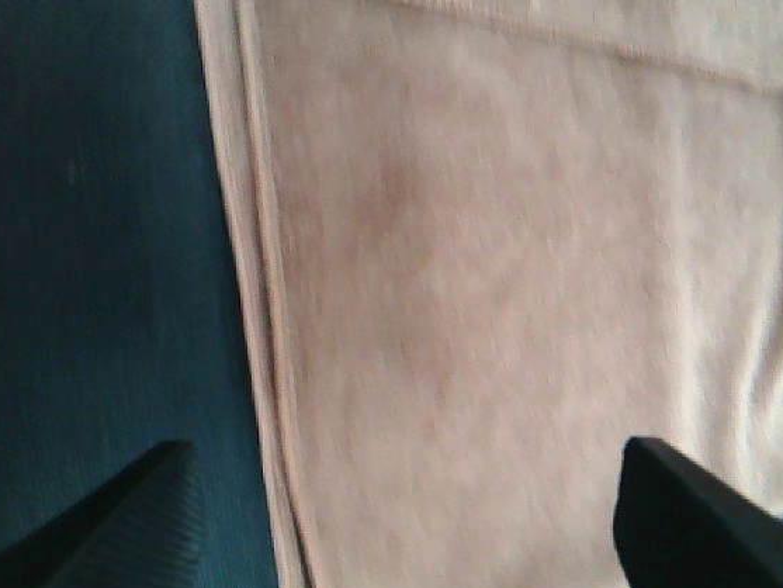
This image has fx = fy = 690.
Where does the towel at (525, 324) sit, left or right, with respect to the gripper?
Right
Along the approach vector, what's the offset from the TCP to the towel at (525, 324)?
Around 0.103 metres
